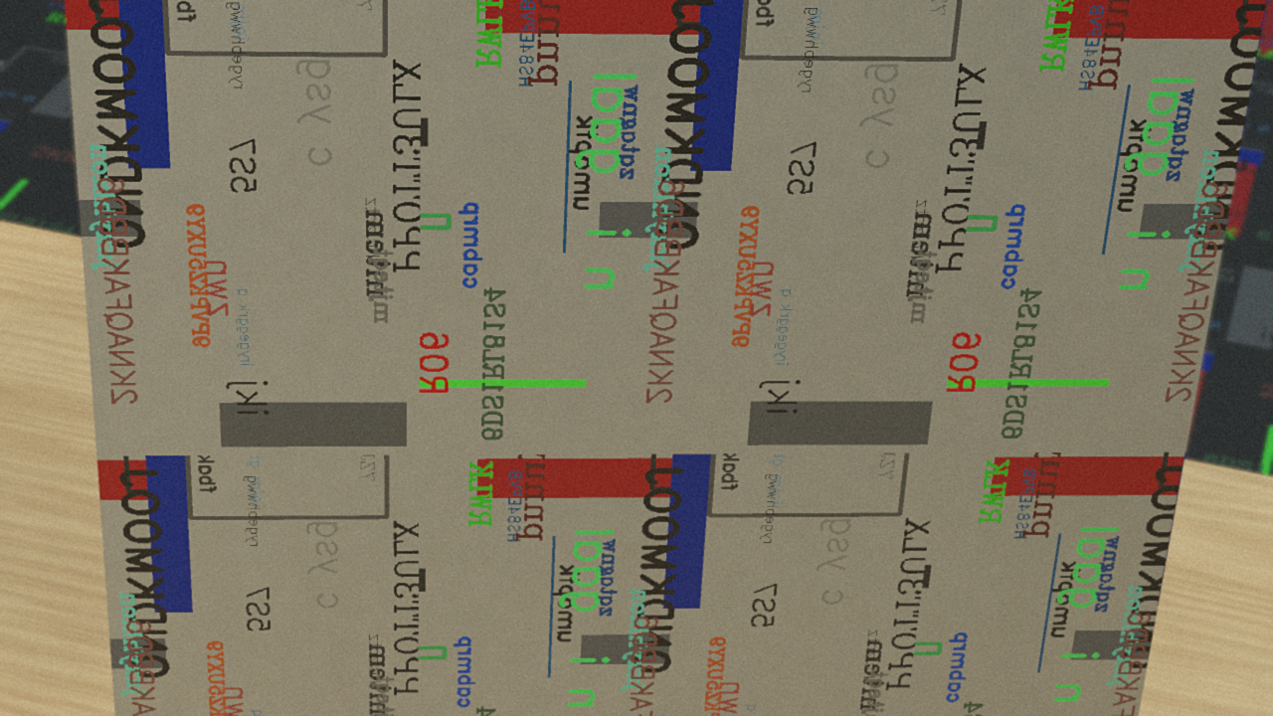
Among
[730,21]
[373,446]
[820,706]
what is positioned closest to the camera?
[730,21]

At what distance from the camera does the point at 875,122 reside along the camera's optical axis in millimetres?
415

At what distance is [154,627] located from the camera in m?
0.456

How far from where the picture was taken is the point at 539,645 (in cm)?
46.4

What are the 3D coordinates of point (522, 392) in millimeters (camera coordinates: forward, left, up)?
(437, 17, -5)

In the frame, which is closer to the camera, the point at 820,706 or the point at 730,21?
the point at 730,21

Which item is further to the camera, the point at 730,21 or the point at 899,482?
the point at 899,482

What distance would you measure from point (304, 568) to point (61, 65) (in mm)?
1756

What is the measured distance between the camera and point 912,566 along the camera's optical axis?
18.11 inches

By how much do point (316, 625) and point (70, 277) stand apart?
26.3 centimetres

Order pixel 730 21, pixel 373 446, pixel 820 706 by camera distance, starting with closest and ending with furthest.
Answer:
pixel 730 21 < pixel 373 446 < pixel 820 706

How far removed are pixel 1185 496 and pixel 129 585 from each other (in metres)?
0.277

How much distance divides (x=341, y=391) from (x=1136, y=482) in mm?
124

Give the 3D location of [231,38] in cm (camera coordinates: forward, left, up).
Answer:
(40.1, 5.6, 4.4)

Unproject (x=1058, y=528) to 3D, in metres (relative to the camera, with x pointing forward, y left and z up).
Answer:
(0.458, -0.066, -0.027)

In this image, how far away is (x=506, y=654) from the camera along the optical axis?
0.464m

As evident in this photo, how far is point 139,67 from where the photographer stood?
40.3cm

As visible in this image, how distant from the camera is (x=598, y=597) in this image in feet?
1.506

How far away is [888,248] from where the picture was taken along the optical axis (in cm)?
42.7

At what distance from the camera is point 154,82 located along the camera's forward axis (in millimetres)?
404

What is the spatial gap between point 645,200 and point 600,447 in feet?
0.144

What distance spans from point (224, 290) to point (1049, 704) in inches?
6.05

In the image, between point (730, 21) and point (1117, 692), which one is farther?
point (1117, 692)
